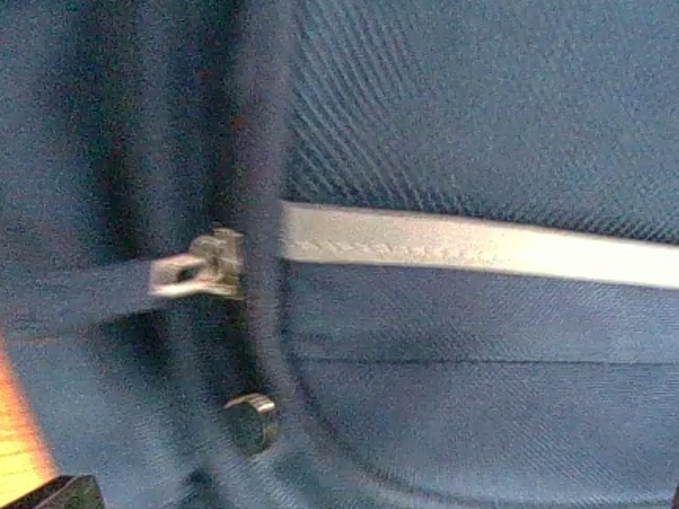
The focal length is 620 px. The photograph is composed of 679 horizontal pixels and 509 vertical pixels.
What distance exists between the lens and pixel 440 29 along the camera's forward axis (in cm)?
13.9

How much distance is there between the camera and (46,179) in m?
0.150

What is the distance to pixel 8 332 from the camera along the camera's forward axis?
0.163m

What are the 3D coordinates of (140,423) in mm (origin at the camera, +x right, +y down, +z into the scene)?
(-52, 44, 162)

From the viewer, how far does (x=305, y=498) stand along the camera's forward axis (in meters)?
0.161

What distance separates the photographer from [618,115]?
151 millimetres

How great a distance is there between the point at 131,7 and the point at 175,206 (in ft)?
0.149

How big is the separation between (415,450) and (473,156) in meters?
0.076

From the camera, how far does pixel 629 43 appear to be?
15.0 cm

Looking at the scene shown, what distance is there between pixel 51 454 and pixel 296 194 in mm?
100

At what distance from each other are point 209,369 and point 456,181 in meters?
0.077

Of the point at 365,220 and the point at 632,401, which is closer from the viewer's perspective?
the point at 365,220

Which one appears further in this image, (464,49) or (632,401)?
(632,401)

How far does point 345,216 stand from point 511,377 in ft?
0.207

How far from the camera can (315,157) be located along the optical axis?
138 mm

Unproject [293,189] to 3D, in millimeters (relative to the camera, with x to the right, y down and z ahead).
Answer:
(-10, -14, 139)

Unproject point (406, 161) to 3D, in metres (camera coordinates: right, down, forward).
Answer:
(0.015, -0.021, 0.142)

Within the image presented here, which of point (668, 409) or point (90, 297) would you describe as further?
point (668, 409)

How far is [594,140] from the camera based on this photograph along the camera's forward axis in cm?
15.0

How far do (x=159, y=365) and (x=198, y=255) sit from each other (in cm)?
3.4

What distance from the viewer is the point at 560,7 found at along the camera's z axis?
14.4cm
